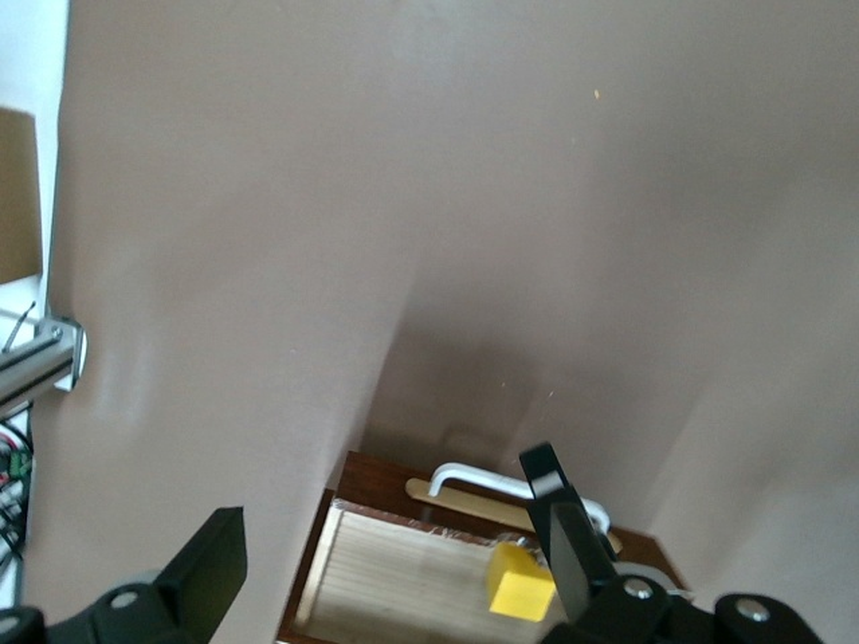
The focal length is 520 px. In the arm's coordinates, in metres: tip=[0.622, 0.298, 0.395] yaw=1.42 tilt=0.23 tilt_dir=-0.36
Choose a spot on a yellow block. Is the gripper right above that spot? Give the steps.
Yellow block: at (520, 586)
Where the gripper would land: (436, 253)
Offset right in the image ~ 0.078 m
Offset up in the image ~ -0.266 m
Image right, in the arm's axes = (cos(yaw), sin(yaw)) = (cos(1.42), sin(1.42)) = (0.150, 0.989)
Image up, in the arm's axes = (-sin(yaw), cos(yaw)) = (-0.989, 0.150)
Move = offset right * image right + offset up * image up = 0.078 * (0.150, 0.989) + (-0.266) * (-0.989, 0.150) = (0.275, 0.037) m
Goal = tip + move = (0.622, 0.298) + (0.275, 0.037) = (0.897, 0.335) m
Length of the move = sqrt(0.275**2 + 0.037**2) = 0.277 m
Lined up (within 0.02 m)? 0.277 >= 0.02, so no
